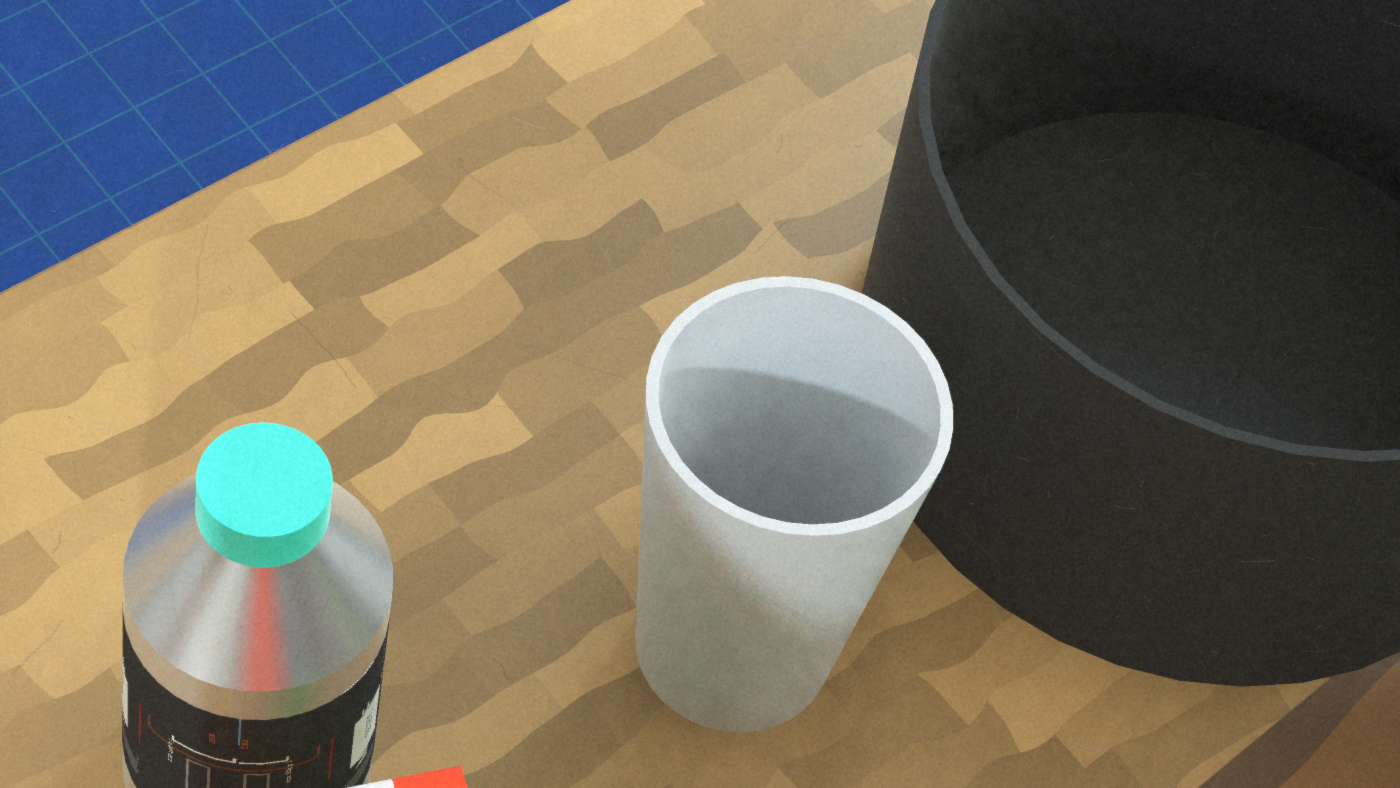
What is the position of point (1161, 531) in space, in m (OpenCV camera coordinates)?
(0.115, 0.034, 0.903)

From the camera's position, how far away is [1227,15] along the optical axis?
40.47 inches

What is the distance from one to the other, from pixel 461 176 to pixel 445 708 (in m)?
0.171

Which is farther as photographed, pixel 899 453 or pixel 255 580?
pixel 899 453

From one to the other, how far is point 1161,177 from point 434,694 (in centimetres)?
27.4

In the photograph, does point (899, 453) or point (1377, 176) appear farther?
point (1377, 176)

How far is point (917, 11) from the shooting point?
107.8 centimetres

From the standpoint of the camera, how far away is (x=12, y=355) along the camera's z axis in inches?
38.10

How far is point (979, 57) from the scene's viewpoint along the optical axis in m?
0.997

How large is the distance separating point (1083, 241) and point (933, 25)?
5.12 inches

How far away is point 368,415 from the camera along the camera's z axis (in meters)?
0.972

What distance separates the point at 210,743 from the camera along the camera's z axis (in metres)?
0.838

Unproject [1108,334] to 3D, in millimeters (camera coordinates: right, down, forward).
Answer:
(115, -17, 1014)

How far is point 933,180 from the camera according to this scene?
2.938 ft

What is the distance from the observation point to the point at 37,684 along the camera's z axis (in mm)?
914

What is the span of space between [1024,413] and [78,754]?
0.251 metres

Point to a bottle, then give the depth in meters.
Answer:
[254, 623], 0.809 meters

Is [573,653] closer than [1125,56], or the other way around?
[573,653]
